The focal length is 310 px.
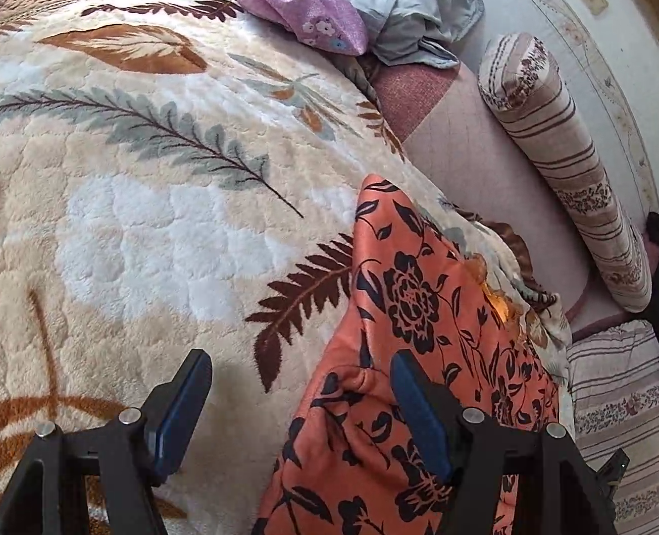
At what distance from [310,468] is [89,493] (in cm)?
9.6

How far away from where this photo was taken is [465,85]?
435mm

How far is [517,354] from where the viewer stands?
12.87 inches

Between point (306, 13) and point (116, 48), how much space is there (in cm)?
24.5

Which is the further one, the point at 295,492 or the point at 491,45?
the point at 491,45

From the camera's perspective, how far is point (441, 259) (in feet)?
0.901

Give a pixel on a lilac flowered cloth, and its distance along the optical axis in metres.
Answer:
(295, 7), 0.291 metres

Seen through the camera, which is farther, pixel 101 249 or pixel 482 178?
pixel 482 178

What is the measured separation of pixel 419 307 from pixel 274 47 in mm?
366

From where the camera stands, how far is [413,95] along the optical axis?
0.440 m

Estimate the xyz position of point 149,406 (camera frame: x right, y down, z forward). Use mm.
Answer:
(-52, 41, 73)

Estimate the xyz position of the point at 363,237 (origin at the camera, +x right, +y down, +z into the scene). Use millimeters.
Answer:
(24, -21, 217)

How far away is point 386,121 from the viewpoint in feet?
1.404

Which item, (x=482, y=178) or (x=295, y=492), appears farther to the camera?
(x=482, y=178)

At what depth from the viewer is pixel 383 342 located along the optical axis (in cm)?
17.7

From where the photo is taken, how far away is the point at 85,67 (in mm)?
144

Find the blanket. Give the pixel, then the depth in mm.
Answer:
[123,179], 136 mm

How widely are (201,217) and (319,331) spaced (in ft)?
0.309

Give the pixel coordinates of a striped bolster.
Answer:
[563, 164]

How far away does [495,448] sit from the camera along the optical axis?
0.062 m
